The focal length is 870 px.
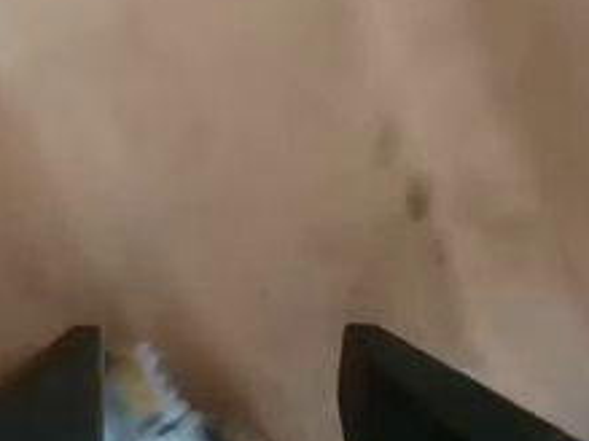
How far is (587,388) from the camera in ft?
0.372

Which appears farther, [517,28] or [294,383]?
[294,383]

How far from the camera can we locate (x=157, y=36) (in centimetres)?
9.9

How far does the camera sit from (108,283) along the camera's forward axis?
11.6 cm

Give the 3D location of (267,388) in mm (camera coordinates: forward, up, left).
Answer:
(120, -23, 4)

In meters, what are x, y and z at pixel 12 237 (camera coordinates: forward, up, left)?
(0.115, -0.002, 0.039)

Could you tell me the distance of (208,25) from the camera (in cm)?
9.8

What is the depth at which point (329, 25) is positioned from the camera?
0.315 feet

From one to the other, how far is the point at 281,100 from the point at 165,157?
16 millimetres

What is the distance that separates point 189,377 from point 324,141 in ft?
0.132

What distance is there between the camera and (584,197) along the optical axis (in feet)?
0.335

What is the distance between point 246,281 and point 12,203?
1.29 inches

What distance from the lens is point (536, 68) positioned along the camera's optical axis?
0.314 ft

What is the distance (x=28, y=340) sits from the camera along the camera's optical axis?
0.123m

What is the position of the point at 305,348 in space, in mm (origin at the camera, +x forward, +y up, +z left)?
(116, -17, -1)

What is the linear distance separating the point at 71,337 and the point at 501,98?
0.055 metres

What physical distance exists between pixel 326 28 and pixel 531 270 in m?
0.037

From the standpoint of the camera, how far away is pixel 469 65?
0.096 metres

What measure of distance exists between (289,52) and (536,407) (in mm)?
55
